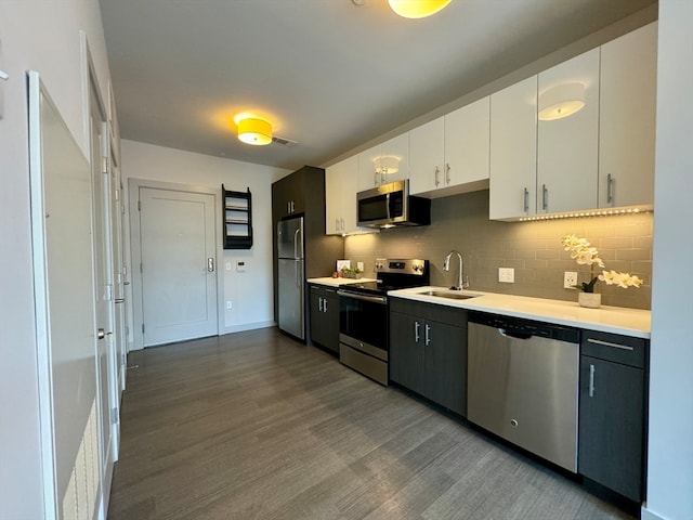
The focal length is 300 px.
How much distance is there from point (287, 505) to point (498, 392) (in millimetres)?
1390

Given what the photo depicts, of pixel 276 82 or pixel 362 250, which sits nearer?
pixel 276 82

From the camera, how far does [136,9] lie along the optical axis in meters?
1.74

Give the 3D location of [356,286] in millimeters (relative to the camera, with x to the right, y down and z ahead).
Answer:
(110, 283, 3148)

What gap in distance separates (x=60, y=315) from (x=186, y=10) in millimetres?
1890

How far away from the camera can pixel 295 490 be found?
159 cm

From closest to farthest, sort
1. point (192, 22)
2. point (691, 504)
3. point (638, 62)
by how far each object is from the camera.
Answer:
point (691, 504) → point (638, 62) → point (192, 22)

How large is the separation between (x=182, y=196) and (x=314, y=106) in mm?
2383

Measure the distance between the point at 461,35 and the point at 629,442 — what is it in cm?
248

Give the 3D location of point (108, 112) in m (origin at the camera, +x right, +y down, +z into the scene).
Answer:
(-1.69, -1.05, 2.10)

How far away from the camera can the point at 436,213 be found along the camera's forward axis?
118 inches

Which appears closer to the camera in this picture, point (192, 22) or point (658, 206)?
point (658, 206)

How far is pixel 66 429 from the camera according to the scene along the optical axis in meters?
0.81

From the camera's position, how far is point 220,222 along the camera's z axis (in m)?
4.37

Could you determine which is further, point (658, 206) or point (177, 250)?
point (177, 250)

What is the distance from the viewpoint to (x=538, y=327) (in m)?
1.70

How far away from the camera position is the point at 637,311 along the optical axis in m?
1.77

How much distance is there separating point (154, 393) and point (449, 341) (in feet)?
8.59

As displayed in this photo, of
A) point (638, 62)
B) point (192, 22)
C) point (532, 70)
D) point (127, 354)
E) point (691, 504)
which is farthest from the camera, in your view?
point (127, 354)

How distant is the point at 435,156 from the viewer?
2.57m

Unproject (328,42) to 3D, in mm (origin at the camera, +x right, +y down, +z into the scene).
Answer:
(-122, -1487, 2021)

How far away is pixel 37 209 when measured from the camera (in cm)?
67

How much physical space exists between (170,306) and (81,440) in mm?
3426
